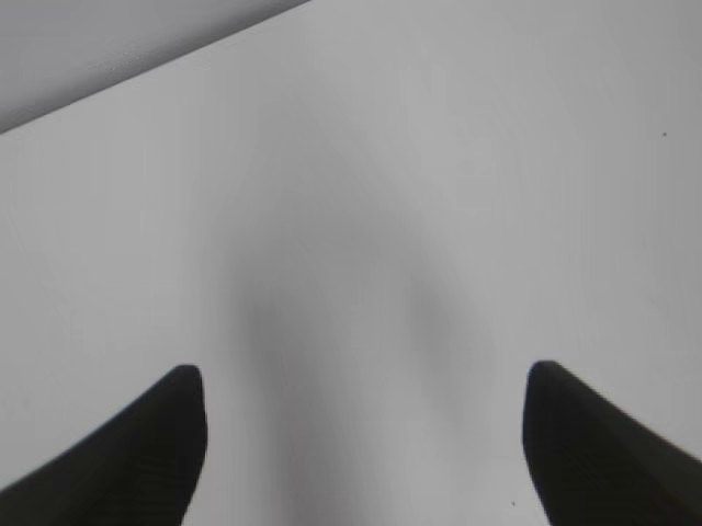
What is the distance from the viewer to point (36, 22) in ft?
1.065

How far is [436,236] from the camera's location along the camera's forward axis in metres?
0.323

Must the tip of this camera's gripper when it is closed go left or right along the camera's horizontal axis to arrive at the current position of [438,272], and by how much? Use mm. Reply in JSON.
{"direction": "right", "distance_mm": 49}

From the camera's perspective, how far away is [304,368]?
32.5cm

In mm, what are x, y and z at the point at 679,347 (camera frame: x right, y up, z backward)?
(173, -54, -287)

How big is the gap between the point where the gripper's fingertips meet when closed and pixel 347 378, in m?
0.204

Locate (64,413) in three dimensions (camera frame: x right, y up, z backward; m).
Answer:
(-0.185, -0.109, -0.351)

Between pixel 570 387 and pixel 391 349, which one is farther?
pixel 391 349

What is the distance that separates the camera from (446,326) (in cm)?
31.3

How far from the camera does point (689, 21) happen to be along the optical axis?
31.5cm

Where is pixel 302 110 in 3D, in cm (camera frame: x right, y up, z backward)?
(-3.2, 8.9, -35.7)

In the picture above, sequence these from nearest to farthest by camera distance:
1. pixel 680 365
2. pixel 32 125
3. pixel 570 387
pixel 570 387 < pixel 680 365 < pixel 32 125

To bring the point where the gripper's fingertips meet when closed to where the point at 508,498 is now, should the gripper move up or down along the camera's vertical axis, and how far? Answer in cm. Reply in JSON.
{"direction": "down", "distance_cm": 10.0}

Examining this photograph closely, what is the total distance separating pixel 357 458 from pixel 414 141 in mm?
192

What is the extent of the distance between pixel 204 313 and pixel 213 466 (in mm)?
91

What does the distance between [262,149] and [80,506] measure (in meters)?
0.304

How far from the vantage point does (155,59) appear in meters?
0.392

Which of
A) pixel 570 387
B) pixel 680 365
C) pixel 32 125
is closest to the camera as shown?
pixel 570 387

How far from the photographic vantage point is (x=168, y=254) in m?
0.357

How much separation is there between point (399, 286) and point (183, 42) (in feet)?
0.761

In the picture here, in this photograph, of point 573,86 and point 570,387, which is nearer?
point 570,387

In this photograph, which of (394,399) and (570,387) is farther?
(394,399)

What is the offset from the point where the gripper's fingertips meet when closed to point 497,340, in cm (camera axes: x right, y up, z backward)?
(8.0, -1.9, -18.7)

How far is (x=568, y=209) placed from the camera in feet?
1.021

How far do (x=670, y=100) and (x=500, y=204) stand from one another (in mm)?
111

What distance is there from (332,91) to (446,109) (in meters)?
0.076

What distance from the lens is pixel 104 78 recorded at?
39.5 centimetres
